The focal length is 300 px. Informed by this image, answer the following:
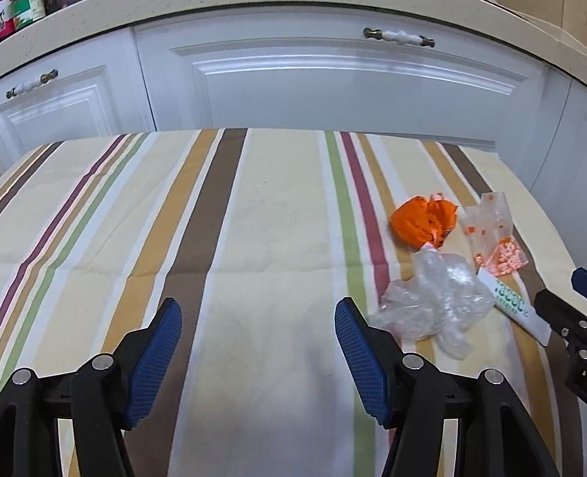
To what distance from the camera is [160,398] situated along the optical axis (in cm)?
14.1

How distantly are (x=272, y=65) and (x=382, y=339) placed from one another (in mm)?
417

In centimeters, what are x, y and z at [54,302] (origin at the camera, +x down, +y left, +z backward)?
(5.3, 18.6, -17.4)

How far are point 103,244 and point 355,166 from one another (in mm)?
256

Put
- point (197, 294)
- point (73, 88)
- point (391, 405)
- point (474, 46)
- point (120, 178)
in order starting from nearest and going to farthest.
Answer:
point (391, 405) < point (197, 294) < point (120, 178) < point (73, 88) < point (474, 46)

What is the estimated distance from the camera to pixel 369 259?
218 mm

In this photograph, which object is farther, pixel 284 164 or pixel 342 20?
pixel 342 20

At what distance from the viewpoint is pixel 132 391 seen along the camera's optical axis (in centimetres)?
6.4

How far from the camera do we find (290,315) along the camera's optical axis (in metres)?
0.185

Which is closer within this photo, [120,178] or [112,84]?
[120,178]

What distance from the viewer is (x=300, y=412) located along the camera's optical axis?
142mm

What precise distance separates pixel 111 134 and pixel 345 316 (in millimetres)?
484

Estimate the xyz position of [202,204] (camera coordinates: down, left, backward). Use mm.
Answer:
(-30, 81, -255)

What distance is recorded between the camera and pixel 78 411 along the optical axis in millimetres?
48

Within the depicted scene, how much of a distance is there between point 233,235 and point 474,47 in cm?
51.4

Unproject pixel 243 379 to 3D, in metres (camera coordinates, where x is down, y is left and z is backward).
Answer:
(0.080, 0.027, -0.154)

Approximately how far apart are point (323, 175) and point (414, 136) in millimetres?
318

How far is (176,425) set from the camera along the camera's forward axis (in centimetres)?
13.1

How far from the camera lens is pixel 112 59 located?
321mm

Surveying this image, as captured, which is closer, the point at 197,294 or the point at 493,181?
the point at 197,294

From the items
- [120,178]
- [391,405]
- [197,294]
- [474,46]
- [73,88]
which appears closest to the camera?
[391,405]

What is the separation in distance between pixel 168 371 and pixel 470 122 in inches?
24.69

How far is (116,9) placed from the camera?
0.853 feet
